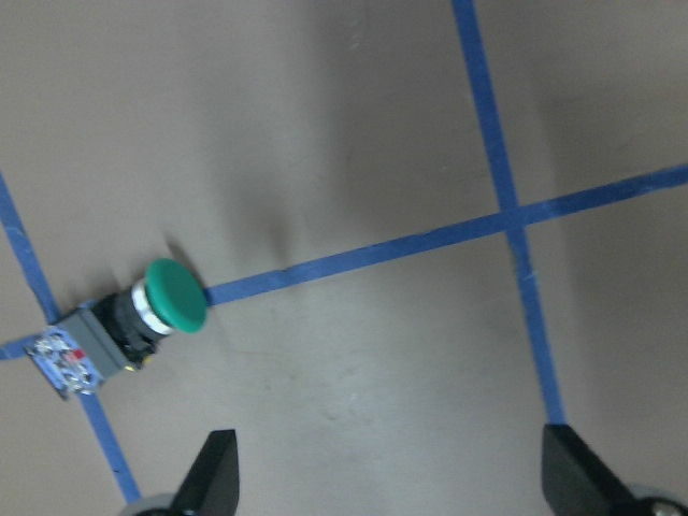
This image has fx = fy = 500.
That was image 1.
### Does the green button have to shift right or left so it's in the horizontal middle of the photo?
right

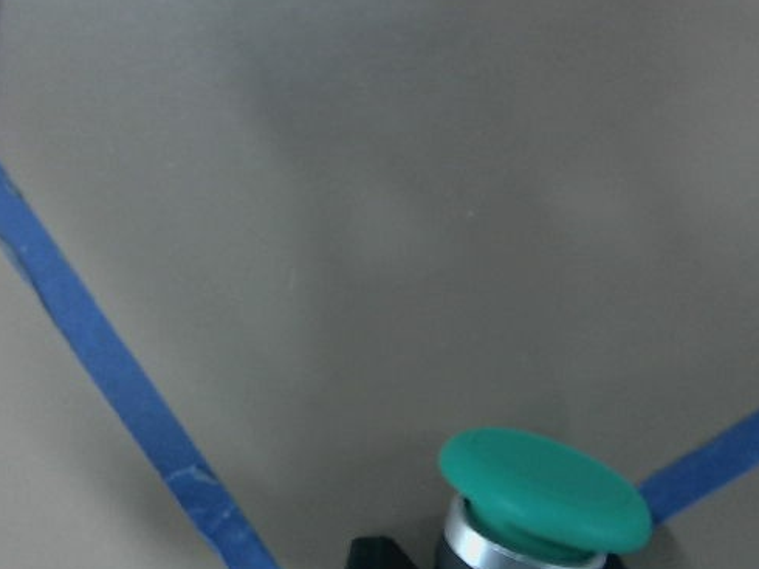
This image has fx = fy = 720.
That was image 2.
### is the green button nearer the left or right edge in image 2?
right

